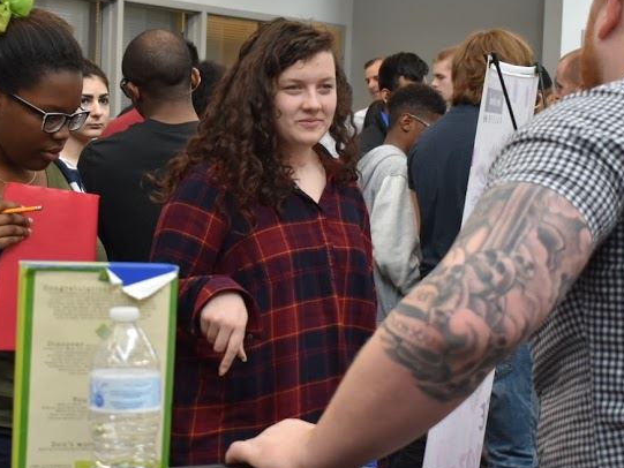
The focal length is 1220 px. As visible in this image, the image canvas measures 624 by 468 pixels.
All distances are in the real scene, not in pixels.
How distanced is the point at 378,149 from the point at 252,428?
2.19m

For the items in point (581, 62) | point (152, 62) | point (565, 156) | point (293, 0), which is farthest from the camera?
point (293, 0)

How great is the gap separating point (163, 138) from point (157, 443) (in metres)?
2.02

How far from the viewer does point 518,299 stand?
1156mm

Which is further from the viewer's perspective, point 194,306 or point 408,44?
point 408,44

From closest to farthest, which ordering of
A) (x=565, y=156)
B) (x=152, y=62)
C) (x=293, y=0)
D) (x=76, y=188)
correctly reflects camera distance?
(x=565, y=156)
(x=76, y=188)
(x=152, y=62)
(x=293, y=0)

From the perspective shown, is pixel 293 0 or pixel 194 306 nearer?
pixel 194 306

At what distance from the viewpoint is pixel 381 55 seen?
9772 mm

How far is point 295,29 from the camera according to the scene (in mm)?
2416

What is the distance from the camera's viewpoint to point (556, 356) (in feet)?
4.39

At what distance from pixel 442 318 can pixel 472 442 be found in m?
2.36

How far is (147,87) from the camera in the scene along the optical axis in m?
3.37

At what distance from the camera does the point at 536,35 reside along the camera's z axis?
30.2ft

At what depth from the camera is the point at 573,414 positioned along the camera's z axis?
1290mm

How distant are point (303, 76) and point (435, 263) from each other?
1.70m

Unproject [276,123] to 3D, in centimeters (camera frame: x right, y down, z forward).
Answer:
(-7, -22, 238)

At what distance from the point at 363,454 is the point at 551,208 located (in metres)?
0.35

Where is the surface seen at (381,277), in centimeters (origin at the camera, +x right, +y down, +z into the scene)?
(22, 14, 394)

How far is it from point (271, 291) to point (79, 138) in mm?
2321

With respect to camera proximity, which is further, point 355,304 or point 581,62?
point 355,304

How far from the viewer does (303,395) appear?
88.6 inches

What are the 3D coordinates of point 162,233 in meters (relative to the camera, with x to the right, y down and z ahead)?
(-0.28, 0.00, 2.29)

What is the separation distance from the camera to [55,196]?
2.01m
